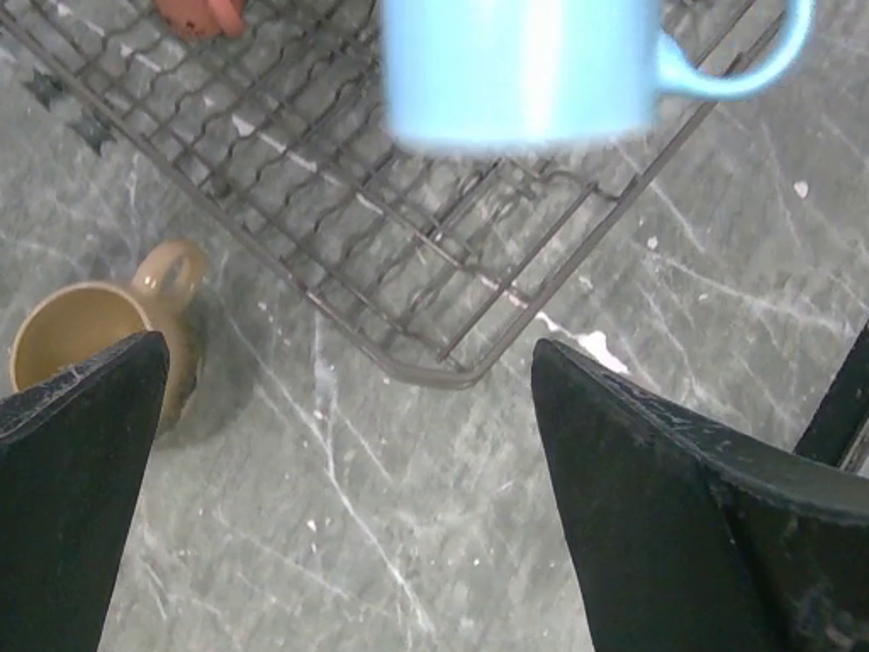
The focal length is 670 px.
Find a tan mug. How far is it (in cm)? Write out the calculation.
Position in the image: (85, 316)
Edges: (42, 302), (195, 336)
Size in pixels = sqrt((195 - 42)**2 + (336 - 302)**2) = 157 px
Actual size ~ 8.7 cm
Depth = focal length * actual size / size in pixels = 670 * 8.7 / 157 = 37.1 cm
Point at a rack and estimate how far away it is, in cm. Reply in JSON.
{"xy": [431, 257], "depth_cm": 45.1}
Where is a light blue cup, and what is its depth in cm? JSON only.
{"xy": [527, 44], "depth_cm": 16.7}
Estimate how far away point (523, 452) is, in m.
0.411
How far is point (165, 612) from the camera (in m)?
0.406
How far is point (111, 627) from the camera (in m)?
0.407
